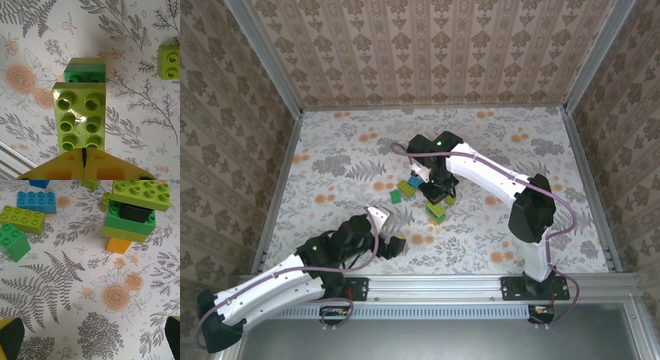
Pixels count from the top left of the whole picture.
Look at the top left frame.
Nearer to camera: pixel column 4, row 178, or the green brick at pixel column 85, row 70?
The green brick at pixel column 85, row 70.
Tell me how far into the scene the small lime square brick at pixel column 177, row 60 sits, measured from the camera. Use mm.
177 mm.
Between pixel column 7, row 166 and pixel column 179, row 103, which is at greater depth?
Pixel column 7, row 166.
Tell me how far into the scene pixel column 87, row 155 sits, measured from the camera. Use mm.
81 mm.
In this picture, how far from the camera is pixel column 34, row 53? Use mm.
206 mm.
